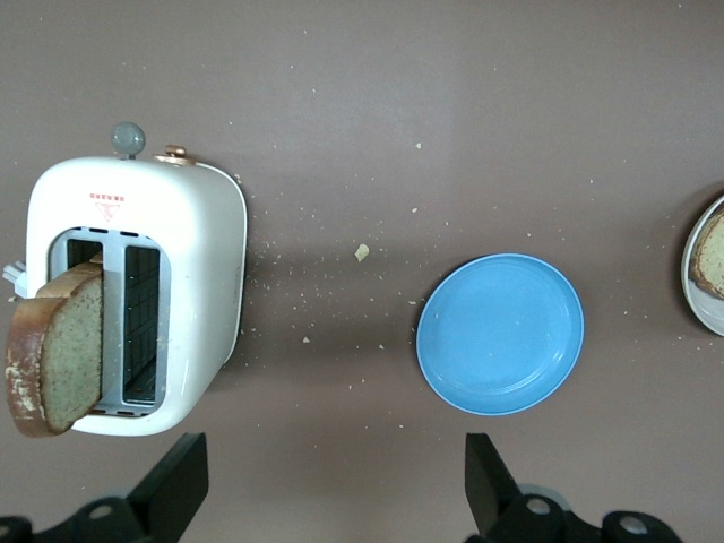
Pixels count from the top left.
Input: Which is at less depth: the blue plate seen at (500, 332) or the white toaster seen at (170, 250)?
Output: The white toaster.
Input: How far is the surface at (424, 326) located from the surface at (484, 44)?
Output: ~31.4 centimetres.
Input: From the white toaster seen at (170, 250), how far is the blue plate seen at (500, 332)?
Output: ~38.0 centimetres.
